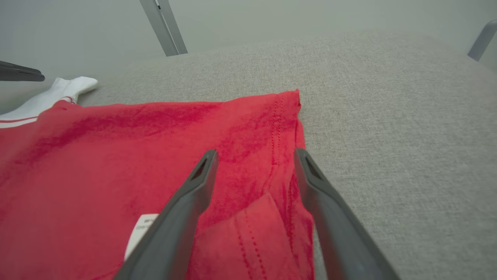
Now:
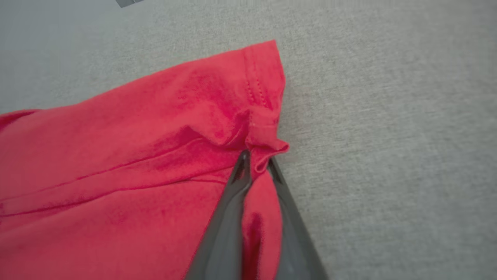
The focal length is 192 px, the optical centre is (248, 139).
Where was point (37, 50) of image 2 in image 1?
[102, 78]
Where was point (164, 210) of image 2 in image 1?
hidden
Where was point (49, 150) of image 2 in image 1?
[110, 151]
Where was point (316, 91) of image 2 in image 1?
[323, 132]
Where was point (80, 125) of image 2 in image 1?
[139, 136]
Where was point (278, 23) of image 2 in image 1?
[297, 82]
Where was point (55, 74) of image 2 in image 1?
[117, 98]
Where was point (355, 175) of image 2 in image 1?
[351, 195]
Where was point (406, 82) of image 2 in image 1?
[394, 132]
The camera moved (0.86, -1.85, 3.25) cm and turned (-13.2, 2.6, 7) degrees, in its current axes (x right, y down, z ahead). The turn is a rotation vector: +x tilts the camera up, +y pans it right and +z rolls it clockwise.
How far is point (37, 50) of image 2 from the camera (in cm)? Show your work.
Match in image 1: (102, 78)
Lens distortion: too large to triangulate
Depth ≈ 22.1 cm
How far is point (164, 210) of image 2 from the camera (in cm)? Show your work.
Match in image 1: hidden, so can't triangulate
Depth ≈ 9.5 cm
